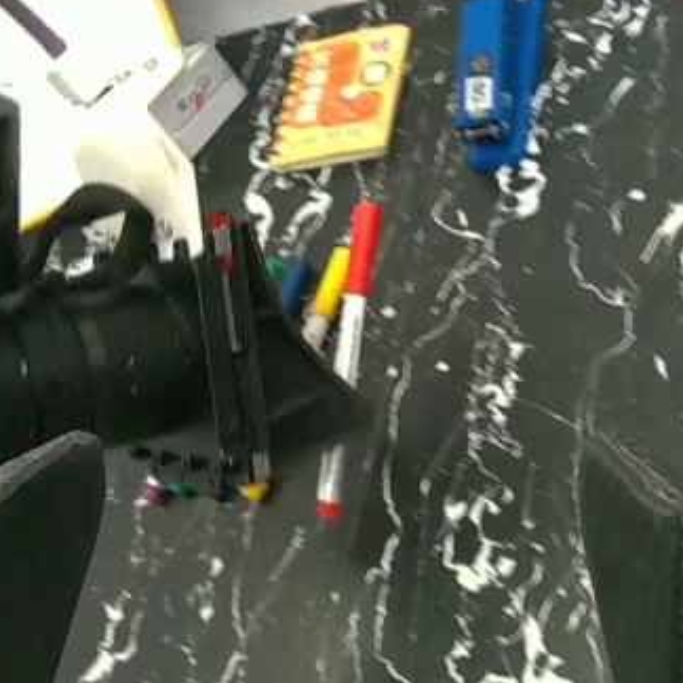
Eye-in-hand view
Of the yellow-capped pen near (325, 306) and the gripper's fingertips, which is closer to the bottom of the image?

The gripper's fingertips

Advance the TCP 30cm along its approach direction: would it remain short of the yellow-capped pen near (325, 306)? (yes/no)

No

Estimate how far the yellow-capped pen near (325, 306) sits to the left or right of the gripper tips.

Left: 0.8in

